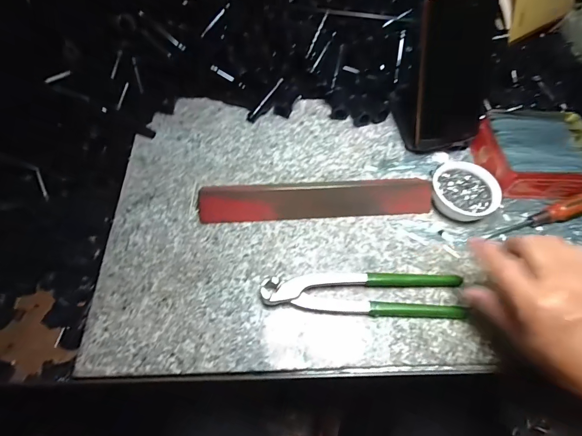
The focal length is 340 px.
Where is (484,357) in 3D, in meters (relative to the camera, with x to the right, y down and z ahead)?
(0.181, 0.131, 0.320)

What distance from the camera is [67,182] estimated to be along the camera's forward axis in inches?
16.06

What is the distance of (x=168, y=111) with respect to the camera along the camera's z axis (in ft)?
1.515

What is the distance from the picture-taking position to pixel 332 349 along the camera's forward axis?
0.314 m

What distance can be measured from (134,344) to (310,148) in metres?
0.295

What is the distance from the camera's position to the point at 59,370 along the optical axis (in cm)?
32.4

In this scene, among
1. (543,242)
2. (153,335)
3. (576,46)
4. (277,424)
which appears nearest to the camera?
(543,242)

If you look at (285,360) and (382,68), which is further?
(382,68)

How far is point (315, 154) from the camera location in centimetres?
43.6

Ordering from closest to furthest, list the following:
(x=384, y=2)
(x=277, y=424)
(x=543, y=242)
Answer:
(x=543, y=242)
(x=384, y=2)
(x=277, y=424)

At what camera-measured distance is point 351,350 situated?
0.315 m

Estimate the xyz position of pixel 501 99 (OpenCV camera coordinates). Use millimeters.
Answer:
(295, -166, 480)

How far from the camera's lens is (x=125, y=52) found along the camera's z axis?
43.7cm

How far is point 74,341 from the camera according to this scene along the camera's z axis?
12.61 inches

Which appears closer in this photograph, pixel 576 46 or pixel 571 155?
pixel 571 155

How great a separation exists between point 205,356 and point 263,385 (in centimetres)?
53.0

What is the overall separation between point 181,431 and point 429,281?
1.850 ft

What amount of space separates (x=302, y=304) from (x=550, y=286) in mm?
200

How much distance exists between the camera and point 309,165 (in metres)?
0.427

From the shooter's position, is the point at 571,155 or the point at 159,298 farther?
the point at 571,155

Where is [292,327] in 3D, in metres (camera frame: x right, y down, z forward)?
(0.002, 0.104, 0.324)

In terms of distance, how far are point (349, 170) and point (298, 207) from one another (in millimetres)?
92

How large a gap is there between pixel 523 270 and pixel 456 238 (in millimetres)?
117
